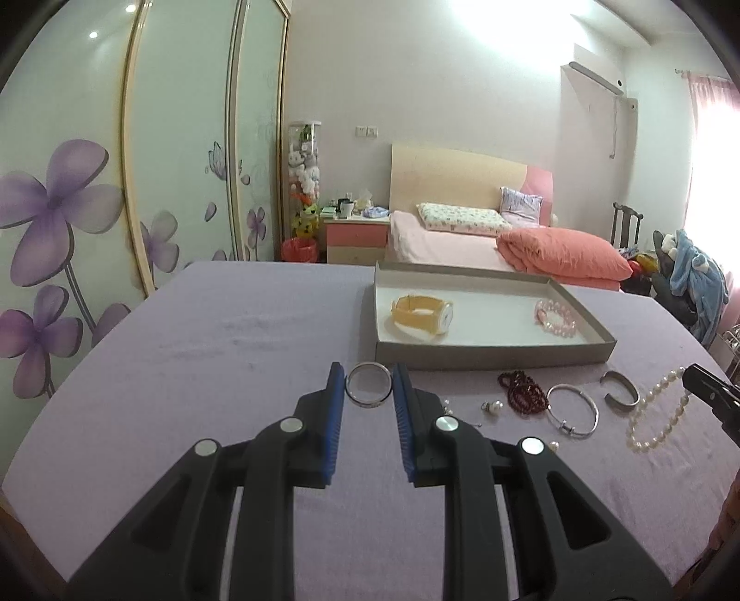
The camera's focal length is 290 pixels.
3D distance between the point at [565, 151] and the point at [598, 223] ... 89 cm
the point at [406, 391] depth ... 9 cm
the point at [406, 391] distance from the point at [403, 141] ... 228 cm
the point at [354, 395] vs the point at [565, 151] closest ... the point at [354, 395]
distance from camera to the point at [517, 148] ... 193 cm
camera range to the point at [403, 141] ... 196 cm
